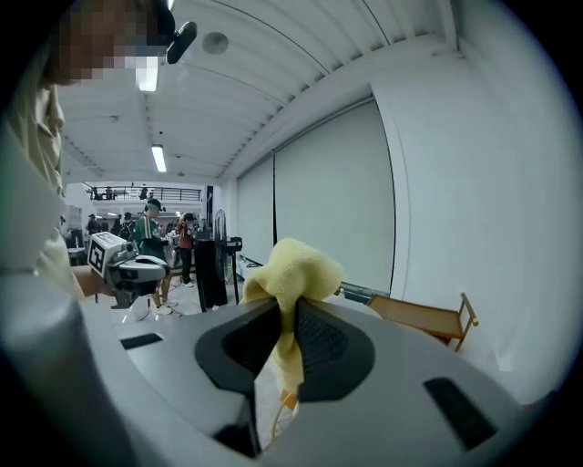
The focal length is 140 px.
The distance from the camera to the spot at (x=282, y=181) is 6.9 ft.
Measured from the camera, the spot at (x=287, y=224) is 6.8 ft away.
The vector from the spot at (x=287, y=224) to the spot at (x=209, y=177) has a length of 10.8 ft.
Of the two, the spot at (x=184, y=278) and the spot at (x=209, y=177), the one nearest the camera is the spot at (x=184, y=278).
